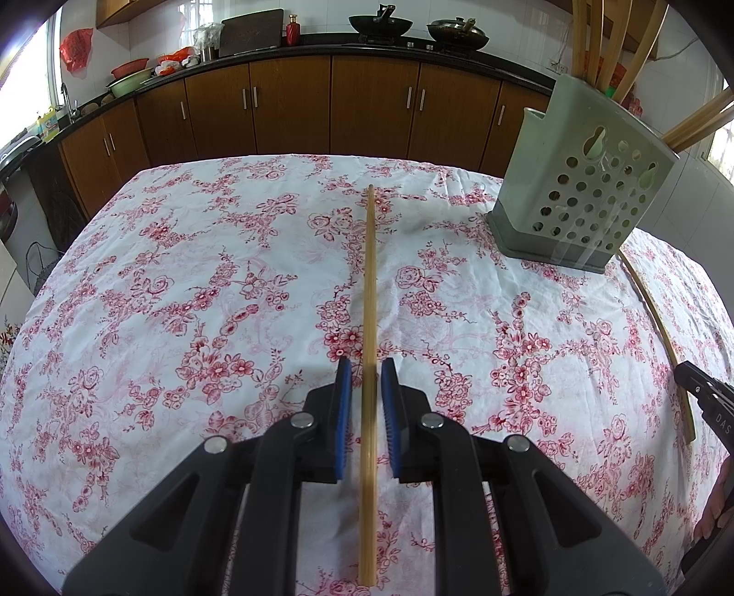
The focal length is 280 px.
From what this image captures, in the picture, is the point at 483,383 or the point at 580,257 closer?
the point at 483,383

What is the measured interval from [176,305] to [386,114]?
1254mm

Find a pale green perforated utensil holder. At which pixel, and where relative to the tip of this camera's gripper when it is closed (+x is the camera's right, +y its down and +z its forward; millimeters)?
[578,193], offset (147, -108, 12)

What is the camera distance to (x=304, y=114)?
3.501 ft

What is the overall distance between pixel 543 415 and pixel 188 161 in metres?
1.748

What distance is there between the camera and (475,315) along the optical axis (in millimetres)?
156

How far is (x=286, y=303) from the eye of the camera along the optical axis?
0.152 metres

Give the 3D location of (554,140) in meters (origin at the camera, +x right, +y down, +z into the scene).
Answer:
(0.113, -0.095, 0.120)

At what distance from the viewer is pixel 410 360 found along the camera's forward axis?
0.136 metres

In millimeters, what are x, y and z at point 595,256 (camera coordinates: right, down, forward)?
(204, -38, 186)

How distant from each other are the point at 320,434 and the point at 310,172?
0.243m

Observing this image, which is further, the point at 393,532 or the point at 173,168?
the point at 173,168

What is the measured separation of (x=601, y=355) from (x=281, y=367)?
203 mm

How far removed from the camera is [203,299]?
0.149 metres

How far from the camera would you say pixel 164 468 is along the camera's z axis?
8.7 cm

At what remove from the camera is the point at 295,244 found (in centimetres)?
18.3

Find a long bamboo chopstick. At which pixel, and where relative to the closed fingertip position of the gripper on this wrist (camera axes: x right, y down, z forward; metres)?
(369, 294), offset (0.003, -0.038, 0.026)

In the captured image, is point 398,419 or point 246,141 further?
point 246,141

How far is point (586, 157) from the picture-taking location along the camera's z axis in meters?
0.119
